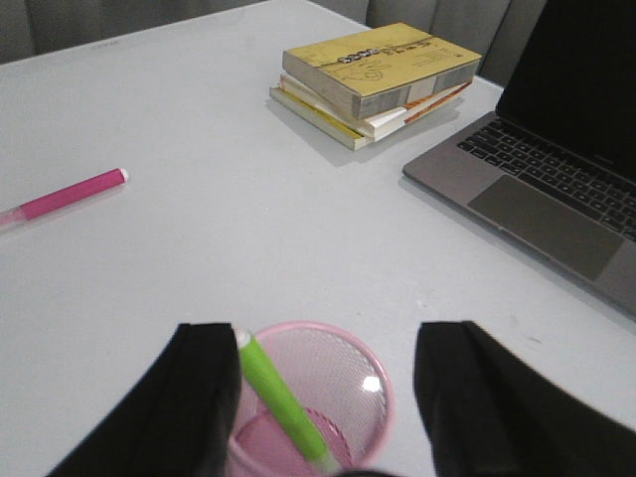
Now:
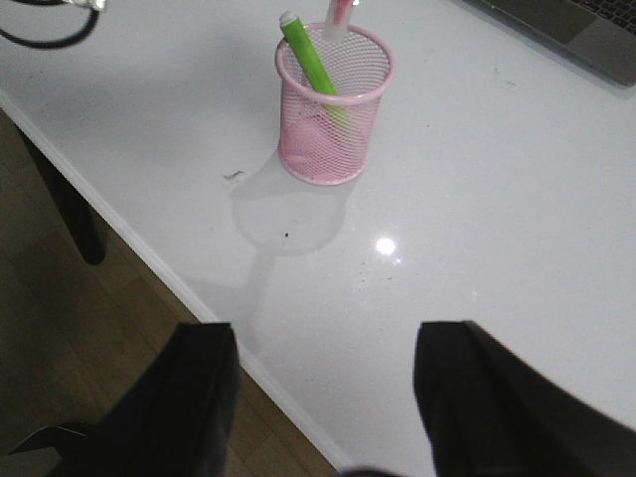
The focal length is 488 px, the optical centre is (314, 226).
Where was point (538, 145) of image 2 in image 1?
hidden
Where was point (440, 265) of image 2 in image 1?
out of view
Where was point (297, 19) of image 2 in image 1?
[251, 337]
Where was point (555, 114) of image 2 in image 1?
[600, 391]
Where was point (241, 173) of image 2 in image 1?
out of view
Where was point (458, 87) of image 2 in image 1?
hidden
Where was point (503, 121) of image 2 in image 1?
hidden
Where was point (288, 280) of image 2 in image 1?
out of view
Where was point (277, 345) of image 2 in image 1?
out of view
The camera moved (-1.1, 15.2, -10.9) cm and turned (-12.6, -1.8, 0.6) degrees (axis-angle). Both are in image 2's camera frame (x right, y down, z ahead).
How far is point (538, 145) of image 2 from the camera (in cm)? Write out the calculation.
Same point in image 1: hidden, so can't triangulate
Estimated depth ≈ 47.2 cm
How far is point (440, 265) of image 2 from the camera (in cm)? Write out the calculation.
Same point in image 1: out of view, so can't triangulate
Estimated depth ≈ 39.0 cm
